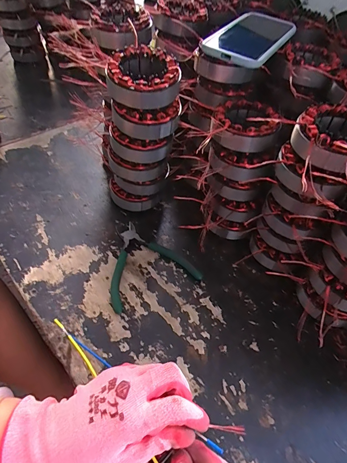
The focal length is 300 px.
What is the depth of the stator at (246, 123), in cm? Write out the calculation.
Edge pixels: (212, 127), (281, 127)
True size parallel to the image plane ≈ 9.0 cm
Size in pixels = 281 - 212 = 69 px
Depth = focal length × true size / size in pixels = 300 × 9.0 / 69 = 39.1 cm
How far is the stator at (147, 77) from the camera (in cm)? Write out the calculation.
Edge pixels: (105, 77), (181, 77)
True size parallel to the image plane ≈ 9.4 cm
Size in pixels = 181 - 105 = 76 px
Depth = focal length × true size / size in pixels = 300 × 9.4 / 76 = 37.1 cm
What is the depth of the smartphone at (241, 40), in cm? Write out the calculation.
Edge pixels: (199, 47), (295, 26)
True size parallel to the image plane ≈ 13.7 cm
Size in pixels = √((295 - 199)² + (47 - 26)²) = 98 px
Depth = focal length × true size / size in pixels = 300 × 13.7 / 98 = 41.9 cm
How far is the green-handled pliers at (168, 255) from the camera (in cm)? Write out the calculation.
Edge pixels: (111, 279), (202, 279)
True size parallel to the image plane ≈ 13.8 cm
Size in pixels = 202 - 111 = 91 px
Depth = focal length × true size / size in pixels = 300 × 13.8 / 91 = 45.5 cm
